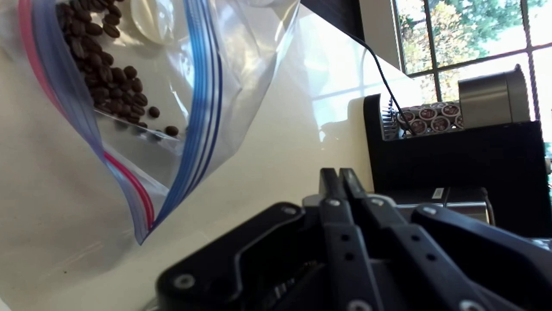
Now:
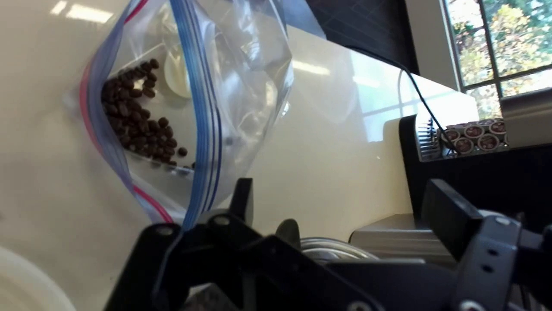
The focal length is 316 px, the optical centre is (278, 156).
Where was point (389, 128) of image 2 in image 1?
[354, 107]
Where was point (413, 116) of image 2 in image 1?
[377, 95]
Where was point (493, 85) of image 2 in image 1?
[428, 76]
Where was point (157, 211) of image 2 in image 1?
[132, 184]
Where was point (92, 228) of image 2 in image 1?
[38, 206]
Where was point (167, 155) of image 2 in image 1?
[135, 114]
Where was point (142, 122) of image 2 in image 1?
[103, 69]
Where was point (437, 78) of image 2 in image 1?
hidden
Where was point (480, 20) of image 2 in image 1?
[420, 14]
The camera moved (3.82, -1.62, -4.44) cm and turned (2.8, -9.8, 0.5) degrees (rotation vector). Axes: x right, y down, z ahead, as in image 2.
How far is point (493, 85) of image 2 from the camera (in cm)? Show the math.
In image 1: (428, 76)
Lens distortion: small
Without the rotation = (428, 76) rotated by (-2.8, 9.8, -0.5) degrees = (498, 83)
Parallax in x = 498 - 493 = 5 px, too small to triangulate
Depth by eye ≈ 370.2 cm
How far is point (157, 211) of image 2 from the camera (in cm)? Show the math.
In image 1: (132, 184)
Lens distortion: small
Without the rotation = (132, 184) rotated by (-2.8, 9.8, -0.5) degrees = (193, 198)
Parallax in x = 193 - 157 = 36 px
Pixels from centre = 193 - 278 = -85 px
Depth = (focal length * move right - pixels from centre * move ahead) / parallax = (316 * 3.82 - (-85) * (-4.44)) / 36 = (1207.12 - 377.4) / 36 = 829.72 / 36 = 23.0 cm
